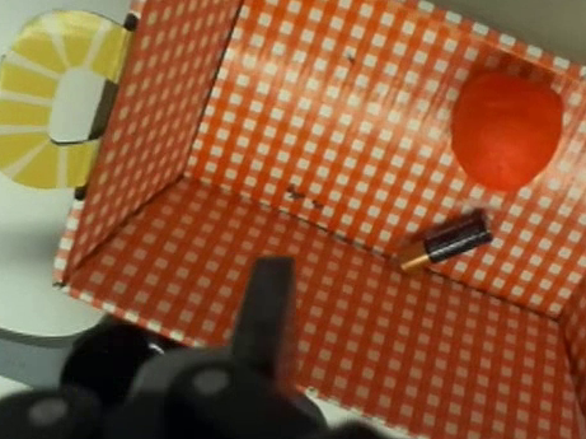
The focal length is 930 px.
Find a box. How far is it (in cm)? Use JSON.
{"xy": [422, 354], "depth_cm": 44.3}
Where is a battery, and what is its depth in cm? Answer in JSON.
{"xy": [453, 238], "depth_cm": 46.4}
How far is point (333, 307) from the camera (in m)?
0.447
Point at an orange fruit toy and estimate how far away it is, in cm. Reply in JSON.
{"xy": [507, 132], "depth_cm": 40.3}
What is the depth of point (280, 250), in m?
0.462
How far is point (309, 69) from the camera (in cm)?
44.8
